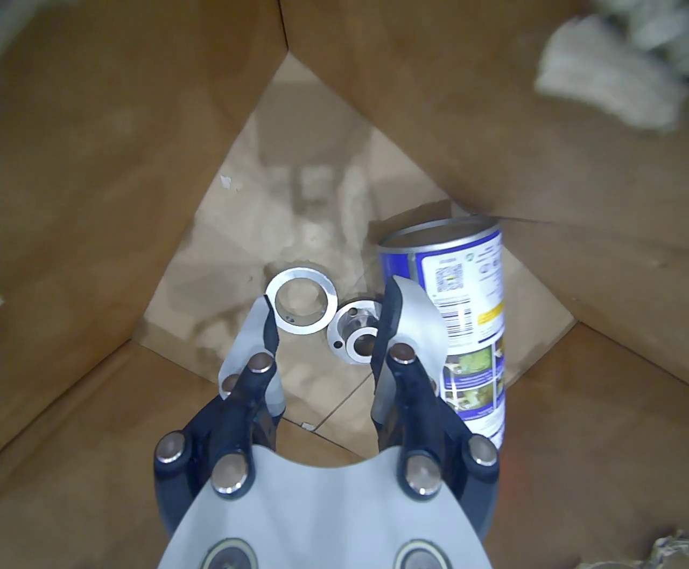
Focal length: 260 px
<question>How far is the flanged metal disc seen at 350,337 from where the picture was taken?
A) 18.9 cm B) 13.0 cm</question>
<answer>A</answer>
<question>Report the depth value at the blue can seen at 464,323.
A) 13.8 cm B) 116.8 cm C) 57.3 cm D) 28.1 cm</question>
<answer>A</answer>
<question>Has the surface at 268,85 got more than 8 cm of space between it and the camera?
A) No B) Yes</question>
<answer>B</answer>
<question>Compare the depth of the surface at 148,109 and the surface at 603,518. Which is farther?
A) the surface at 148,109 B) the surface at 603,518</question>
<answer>B</answer>
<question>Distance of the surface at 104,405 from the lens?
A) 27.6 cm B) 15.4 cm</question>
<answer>B</answer>
